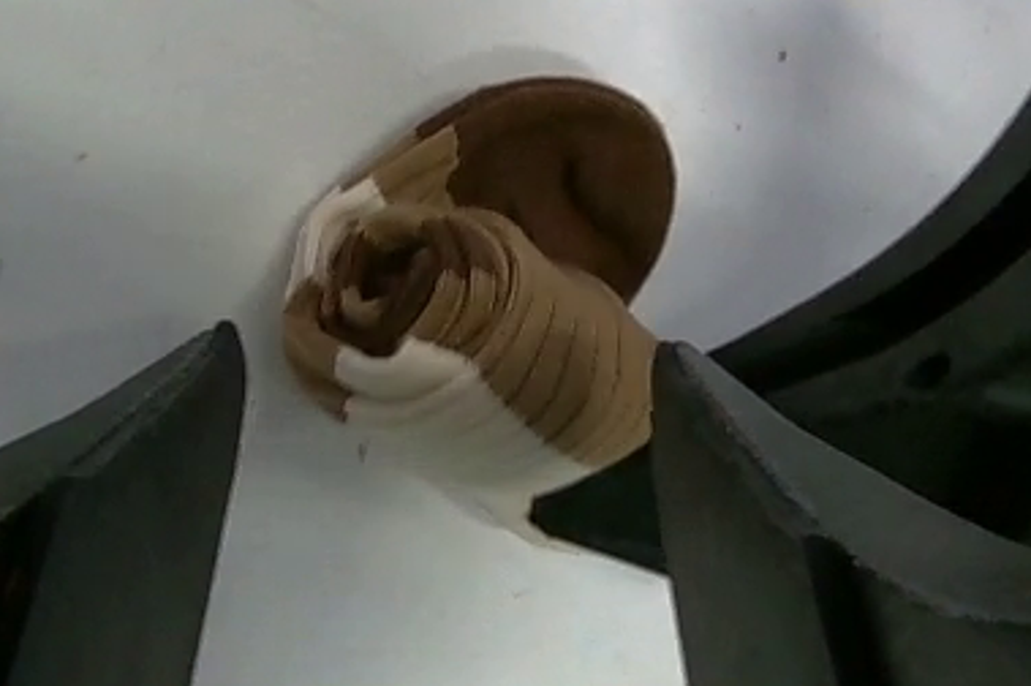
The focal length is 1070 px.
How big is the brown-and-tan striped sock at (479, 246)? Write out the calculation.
Real span ≈ 7.5 cm
Opposite edges: (453, 496), (496, 87)
Span in pixels = sqrt((496 - 453)^2 + (496 - 87)^2) = 411 px
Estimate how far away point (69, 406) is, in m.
0.174
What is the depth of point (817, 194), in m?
0.286
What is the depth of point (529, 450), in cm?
17.8
